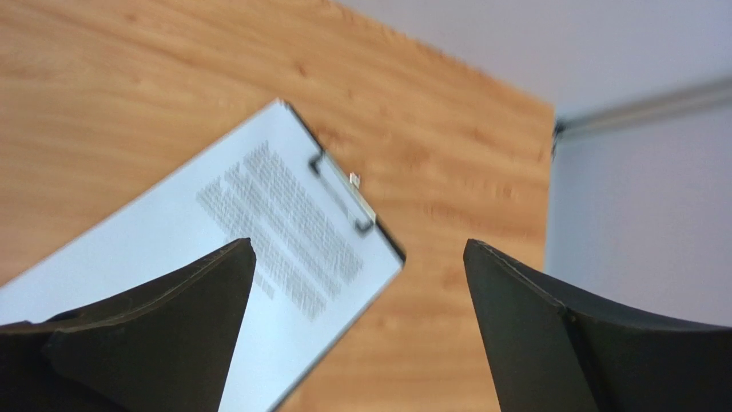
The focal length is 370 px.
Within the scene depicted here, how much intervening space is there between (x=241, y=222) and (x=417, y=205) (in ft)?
0.658

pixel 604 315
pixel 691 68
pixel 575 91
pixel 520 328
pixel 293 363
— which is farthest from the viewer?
pixel 575 91

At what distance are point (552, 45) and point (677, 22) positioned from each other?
107 mm

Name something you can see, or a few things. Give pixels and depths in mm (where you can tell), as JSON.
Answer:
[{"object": "folder", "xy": [400, 254], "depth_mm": 419}, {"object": "wire clip", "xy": [342, 191]}, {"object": "files", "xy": [172, 232], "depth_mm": 308}]

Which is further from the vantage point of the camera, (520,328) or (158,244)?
(158,244)

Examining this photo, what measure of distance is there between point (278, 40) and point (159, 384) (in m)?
0.349

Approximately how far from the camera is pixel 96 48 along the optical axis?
290 millimetres

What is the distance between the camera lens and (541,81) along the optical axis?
48.3 centimetres

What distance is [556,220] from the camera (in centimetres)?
56.7

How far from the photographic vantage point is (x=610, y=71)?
1.439ft

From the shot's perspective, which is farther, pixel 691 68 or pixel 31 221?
pixel 691 68

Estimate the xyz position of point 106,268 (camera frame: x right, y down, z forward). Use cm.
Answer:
(-19.8, 5.0, 28.4)

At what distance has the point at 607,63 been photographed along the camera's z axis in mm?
425

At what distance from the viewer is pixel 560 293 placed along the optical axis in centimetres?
8.8

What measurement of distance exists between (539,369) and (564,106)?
0.546m

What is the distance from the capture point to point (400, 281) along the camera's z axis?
0.416 m

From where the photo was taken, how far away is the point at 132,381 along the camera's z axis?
71 millimetres

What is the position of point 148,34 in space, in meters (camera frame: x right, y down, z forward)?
(-0.179, -0.144, 0.308)
